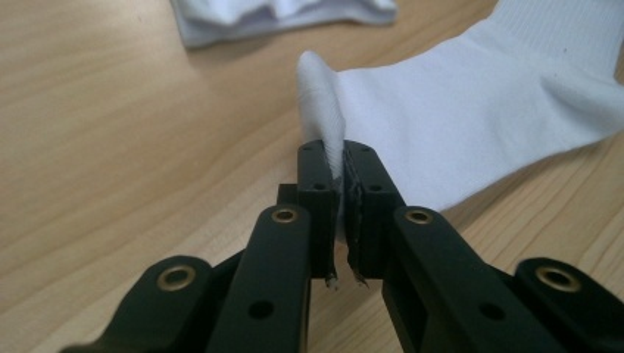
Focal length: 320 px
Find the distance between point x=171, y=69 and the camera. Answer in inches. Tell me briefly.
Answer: Somewhere near 7.0 in.
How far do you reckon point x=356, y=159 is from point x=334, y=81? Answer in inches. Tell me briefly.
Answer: Best guess: 2.5 in.
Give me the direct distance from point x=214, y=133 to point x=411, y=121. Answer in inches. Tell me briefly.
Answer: Looks like 3.8 in.
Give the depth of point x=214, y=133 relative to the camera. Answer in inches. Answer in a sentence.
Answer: I'd say 6.3 in.
